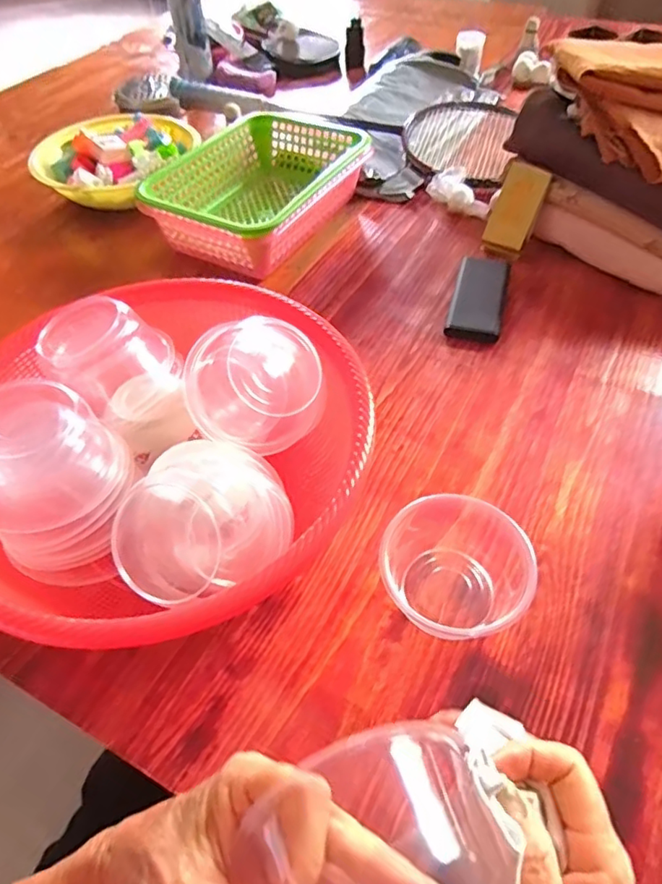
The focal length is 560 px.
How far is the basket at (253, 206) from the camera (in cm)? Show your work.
Opposite edges: (181, 253), (320, 120)
True size ≈ 27.3 cm
Apparent size = sqrt((320 - 181)^2 + (253 - 120)^2) = 192 px
Distance = focal length * true size / apparent size = 560 * 27.3 / 192 = 79.6 cm
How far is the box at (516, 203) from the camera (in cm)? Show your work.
Opposite edges: (533, 165), (499, 255)
True size ≈ 12.7 cm
Apparent size = sqrt((533 - 499)^2 + (255 - 165)^2) = 96 px
Distance = focal length * true size / apparent size = 560 * 12.7 / 96 = 74.1 cm
